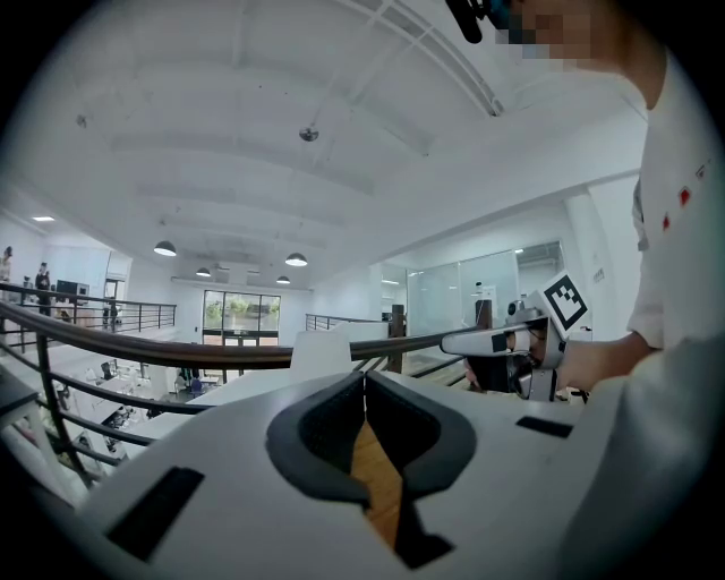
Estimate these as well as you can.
**Question:** Identify whichever of the spot at (278,192) and the spot at (368,164) lies farther from the camera.
Options: the spot at (368,164) | the spot at (278,192)
**Answer:** the spot at (278,192)

**Question:** the spot at (344,346) further from lens than the spot at (472,173)
Options: No | Yes
**Answer:** No

**Question:** What's the z-distance of the spot at (442,214) from the camera?
Options: 304 cm | 200 cm
**Answer:** 200 cm

